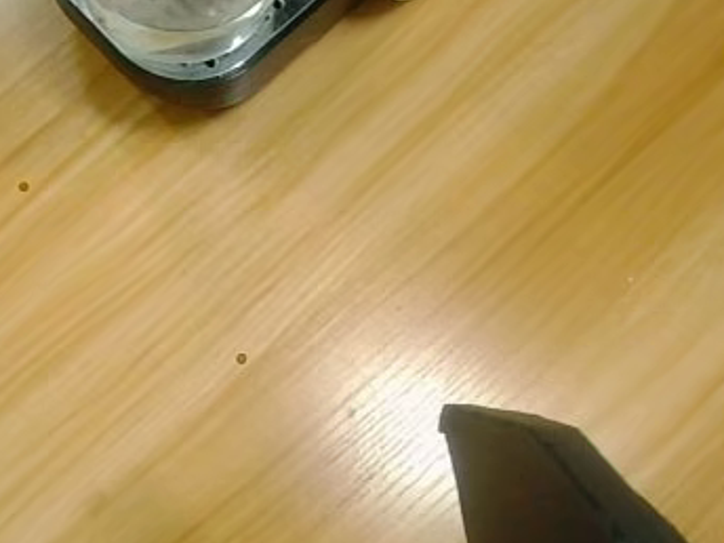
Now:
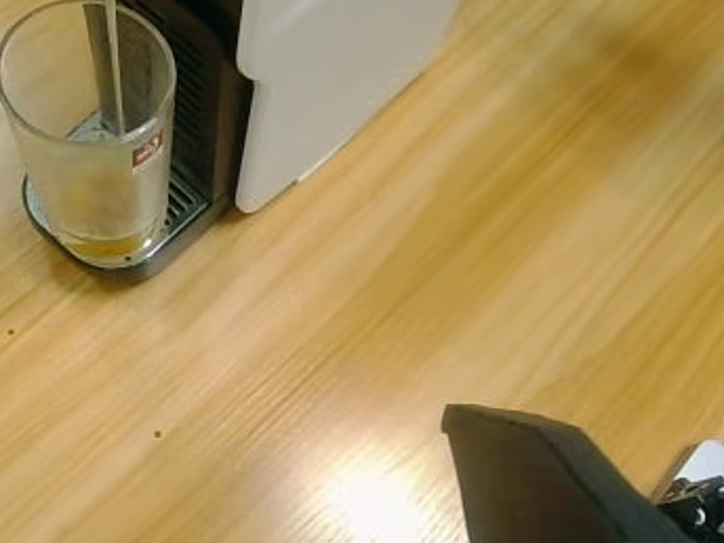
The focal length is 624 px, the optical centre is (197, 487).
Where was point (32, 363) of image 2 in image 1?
[57, 237]
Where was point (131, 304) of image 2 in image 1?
[208, 146]
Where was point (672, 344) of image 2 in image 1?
out of view
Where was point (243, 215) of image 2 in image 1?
[390, 4]
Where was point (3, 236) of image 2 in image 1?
[14, 26]
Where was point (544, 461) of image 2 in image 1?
on the gripper
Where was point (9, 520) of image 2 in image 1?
[23, 479]
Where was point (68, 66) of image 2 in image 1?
out of view
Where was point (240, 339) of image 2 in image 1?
[374, 212]
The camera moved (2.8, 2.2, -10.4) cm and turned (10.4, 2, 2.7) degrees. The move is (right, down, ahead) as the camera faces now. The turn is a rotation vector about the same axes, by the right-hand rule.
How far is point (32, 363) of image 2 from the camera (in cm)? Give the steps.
Match in image 1: (57, 237)
Lens distortion: small
Without the rotation = (57, 237) rotated by (-10.4, -2, -2.7) degrees = (33, 366)
Shift in y = 366 - 363 = 3 px, too small to triangulate
Depth by eye ≈ 33.4 cm
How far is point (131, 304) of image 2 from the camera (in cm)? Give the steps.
Match in image 1: (208, 146)
Lens distortion: small
Without the rotation = (208, 146) rotated by (-10.4, -2, -2.7) degrees = (174, 281)
Shift in x = 174 - 131 = 43 px
Pixels from centre = 174 - 197 = -23 px
Depth = (focal length * move right - pixels from centre * move ahead) / shift = (624 * 2.8 - (-23) * (-10.4)) / 43 = (1747.2 - 239.2) / 43 = 1508 / 43 = 35.1 cm
